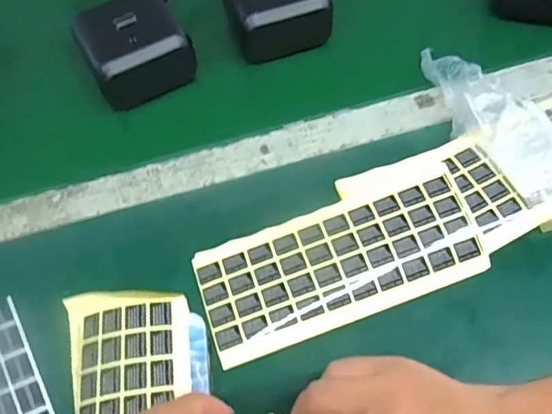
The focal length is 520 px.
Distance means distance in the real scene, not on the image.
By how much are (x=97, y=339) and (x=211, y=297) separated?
0.082 m

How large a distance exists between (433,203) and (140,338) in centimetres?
22.8

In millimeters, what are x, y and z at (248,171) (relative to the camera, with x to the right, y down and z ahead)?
(-23, -29, 438)

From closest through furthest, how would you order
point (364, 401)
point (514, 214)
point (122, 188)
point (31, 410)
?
1. point (364, 401)
2. point (31, 410)
3. point (514, 214)
4. point (122, 188)

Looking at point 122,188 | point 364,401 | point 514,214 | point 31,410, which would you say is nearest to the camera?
point 364,401

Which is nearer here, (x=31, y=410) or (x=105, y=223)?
(x=31, y=410)

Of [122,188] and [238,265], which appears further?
[122,188]

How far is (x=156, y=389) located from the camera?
336mm

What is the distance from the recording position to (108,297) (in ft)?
1.214

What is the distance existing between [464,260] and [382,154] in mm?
106

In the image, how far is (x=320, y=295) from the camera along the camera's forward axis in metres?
0.369

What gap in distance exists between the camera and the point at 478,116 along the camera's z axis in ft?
1.321

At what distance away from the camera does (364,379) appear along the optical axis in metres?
0.294

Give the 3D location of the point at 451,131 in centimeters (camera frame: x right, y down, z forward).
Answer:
(13.7, -5.9, 41.0)

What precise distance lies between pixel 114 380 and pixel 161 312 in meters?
0.052

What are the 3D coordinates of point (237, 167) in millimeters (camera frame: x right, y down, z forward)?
(-32, -33, 438)

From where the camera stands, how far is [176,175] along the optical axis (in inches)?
17.19

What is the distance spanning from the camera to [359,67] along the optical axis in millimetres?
634

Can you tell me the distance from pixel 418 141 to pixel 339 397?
219 millimetres

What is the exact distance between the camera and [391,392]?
0.286m

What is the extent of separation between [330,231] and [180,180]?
0.442 feet

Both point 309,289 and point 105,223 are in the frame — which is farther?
point 105,223

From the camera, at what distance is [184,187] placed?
0.432 meters
